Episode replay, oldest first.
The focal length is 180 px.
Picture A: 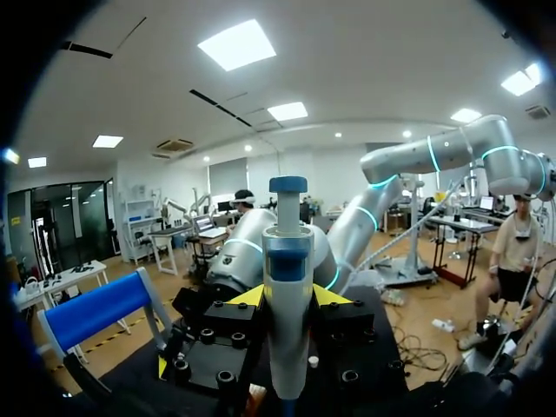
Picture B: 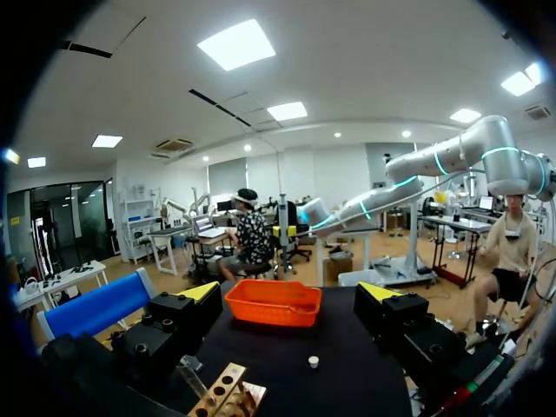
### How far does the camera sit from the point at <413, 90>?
approx. 1.8 m

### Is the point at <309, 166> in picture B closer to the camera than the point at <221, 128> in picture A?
no

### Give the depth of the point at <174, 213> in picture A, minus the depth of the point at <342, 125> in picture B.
0.9 m

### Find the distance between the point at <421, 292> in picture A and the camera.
approx. 1.5 m

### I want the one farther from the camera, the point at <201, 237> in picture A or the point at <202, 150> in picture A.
the point at <202, 150> in picture A

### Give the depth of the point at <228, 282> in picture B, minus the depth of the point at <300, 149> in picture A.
-4.3 m

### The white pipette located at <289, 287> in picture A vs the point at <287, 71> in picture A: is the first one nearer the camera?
yes

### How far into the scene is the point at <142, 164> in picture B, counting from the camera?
approx. 3.6 m

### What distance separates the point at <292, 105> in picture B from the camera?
approx. 2.6 m

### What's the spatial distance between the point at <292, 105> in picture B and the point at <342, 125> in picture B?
approx. 1.4 m

